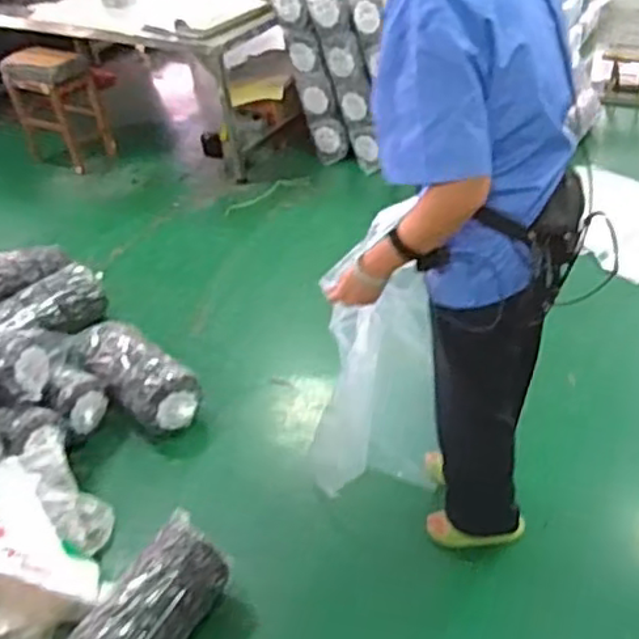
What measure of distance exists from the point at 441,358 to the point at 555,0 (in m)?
0.70

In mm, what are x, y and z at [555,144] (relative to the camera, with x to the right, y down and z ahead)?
(411, -298, 1295)

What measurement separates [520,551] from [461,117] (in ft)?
4.27

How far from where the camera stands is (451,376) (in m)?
1.58

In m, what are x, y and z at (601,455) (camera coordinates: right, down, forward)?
(0.916, 0.439, 2.317)

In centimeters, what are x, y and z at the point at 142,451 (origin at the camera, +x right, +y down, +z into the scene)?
(-52.0, 40.2, 231.5)

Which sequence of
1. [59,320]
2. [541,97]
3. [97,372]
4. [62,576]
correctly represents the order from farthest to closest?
[59,320] > [97,372] > [62,576] > [541,97]

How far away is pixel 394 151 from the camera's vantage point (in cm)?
121.0

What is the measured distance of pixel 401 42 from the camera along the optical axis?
1.18m

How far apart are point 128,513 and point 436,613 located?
2.999ft

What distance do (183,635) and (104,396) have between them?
903 mm

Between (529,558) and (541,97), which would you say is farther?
(529,558)

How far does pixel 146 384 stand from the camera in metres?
2.37

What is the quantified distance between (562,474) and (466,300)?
3.516ft

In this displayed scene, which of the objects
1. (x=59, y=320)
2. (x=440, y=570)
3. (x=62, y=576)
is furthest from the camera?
(x=59, y=320)

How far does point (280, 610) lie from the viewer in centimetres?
200.7

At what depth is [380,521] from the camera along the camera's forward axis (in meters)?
2.09

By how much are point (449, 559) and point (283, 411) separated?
82.7 centimetres

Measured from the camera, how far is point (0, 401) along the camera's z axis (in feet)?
7.26

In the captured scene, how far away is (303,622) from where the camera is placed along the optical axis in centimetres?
199.0

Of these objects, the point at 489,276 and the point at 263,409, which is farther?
the point at 263,409

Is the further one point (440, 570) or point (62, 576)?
point (440, 570)

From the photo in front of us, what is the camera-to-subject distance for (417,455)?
2.06 meters
